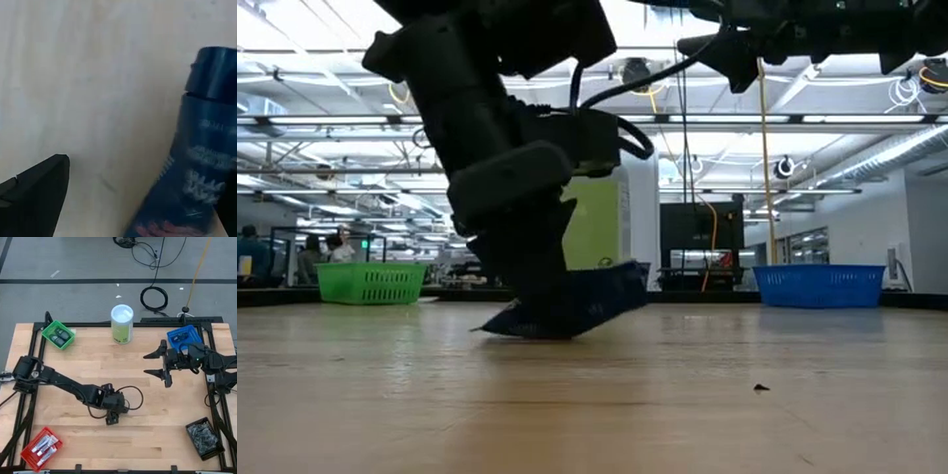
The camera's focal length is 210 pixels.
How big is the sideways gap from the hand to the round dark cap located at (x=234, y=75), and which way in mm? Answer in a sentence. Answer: Centering the tool tip on the round dark cap located at (x=234, y=75) calls for a sideways translation of 28 mm right.
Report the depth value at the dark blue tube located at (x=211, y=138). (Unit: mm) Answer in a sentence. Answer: The camera is separated from the dark blue tube located at (x=211, y=138) by 70 mm.
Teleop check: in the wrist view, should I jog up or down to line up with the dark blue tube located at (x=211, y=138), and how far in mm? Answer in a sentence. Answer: Seen from the wrist camera, the dark blue tube located at (x=211, y=138) sits off the gripper axis vertically, at 26 mm up.
